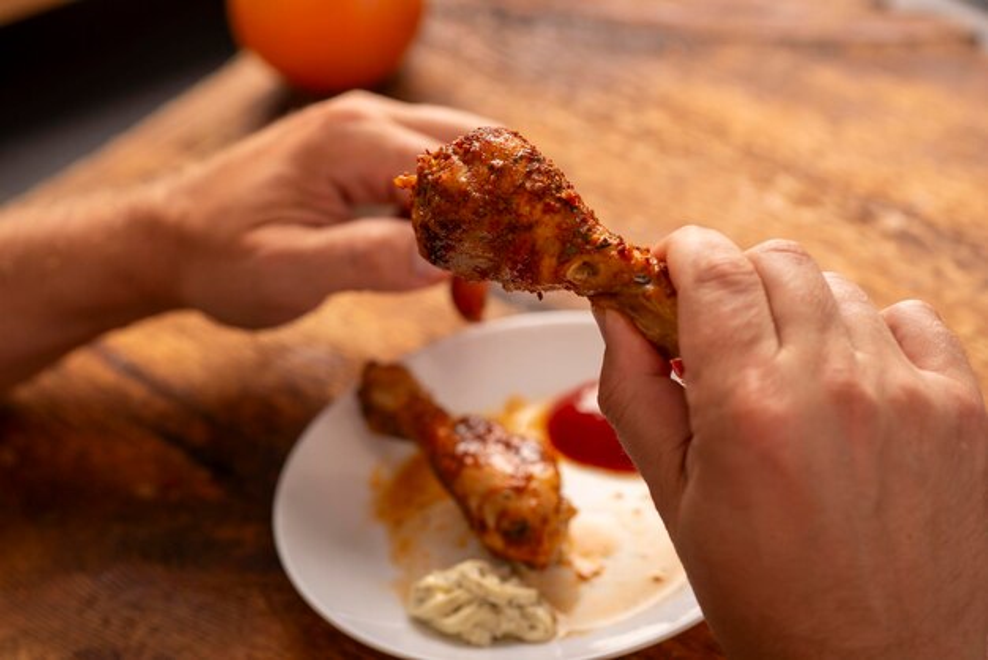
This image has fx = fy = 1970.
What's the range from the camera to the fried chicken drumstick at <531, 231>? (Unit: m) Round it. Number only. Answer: 0.64
